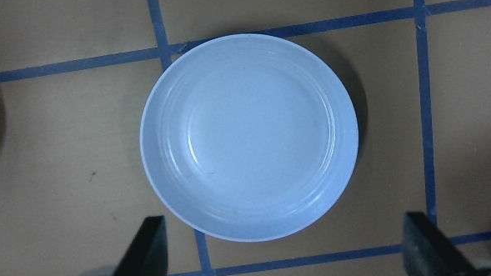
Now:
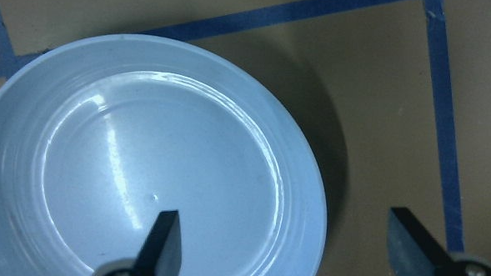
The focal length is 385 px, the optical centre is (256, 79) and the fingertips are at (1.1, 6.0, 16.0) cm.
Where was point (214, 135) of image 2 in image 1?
[290, 96]
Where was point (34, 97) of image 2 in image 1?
[183, 72]
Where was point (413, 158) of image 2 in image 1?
[405, 112]
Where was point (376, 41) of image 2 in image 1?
[386, 42]
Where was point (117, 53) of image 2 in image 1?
[238, 45]
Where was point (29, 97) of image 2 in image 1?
[182, 71]
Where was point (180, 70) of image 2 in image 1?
[274, 55]
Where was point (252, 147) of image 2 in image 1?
[312, 103]
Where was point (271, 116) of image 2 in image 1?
[328, 84]
